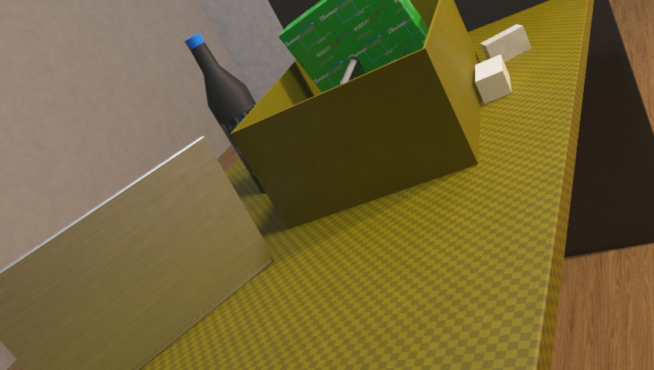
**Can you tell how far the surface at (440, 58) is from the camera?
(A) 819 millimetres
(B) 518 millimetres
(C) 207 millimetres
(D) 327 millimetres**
A

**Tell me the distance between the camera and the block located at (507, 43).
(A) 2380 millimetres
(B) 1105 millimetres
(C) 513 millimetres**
B

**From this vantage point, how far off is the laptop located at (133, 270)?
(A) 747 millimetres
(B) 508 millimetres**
A

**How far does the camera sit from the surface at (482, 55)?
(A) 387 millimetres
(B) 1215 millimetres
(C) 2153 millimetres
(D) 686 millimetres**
B

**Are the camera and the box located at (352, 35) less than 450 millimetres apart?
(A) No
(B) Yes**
A

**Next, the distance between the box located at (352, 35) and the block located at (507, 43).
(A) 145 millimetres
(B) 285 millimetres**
B

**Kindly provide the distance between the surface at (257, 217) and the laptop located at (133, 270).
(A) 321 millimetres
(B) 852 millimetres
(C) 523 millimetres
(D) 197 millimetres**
A

